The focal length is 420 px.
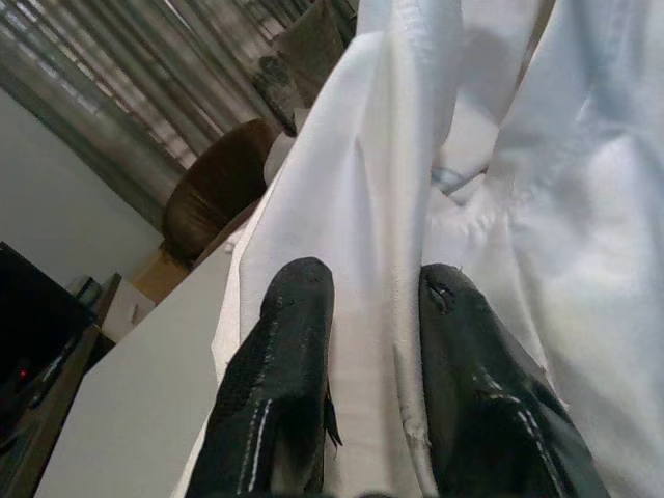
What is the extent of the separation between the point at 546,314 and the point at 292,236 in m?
0.072

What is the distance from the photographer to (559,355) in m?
0.094

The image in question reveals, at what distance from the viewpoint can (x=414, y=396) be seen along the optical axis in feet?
0.265

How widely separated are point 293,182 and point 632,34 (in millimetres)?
104

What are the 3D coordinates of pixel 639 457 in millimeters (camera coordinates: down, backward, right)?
(37, -77, 58)

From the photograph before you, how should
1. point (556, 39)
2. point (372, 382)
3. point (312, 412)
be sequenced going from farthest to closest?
1. point (556, 39)
2. point (372, 382)
3. point (312, 412)

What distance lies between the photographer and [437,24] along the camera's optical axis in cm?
10.8

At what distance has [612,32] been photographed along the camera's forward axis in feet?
0.372

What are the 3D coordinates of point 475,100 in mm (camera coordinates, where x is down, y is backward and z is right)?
(-57, -150, 53)

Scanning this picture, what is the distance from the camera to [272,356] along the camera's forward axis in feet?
0.213

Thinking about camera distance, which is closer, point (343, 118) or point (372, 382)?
point (372, 382)

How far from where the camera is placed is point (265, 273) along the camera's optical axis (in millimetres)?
121

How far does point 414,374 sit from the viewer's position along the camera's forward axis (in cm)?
8.2

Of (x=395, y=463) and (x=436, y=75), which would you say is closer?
(x=395, y=463)

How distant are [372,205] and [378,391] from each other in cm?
5.5

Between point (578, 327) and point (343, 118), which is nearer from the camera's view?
point (578, 327)

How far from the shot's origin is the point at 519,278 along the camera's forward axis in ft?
0.370

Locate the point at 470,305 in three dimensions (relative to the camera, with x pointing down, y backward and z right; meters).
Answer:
(0.009, -0.074, 0.025)

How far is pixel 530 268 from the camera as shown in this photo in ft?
0.366

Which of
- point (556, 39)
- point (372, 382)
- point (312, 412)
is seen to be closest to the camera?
point (312, 412)

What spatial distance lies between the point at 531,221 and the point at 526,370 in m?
0.066
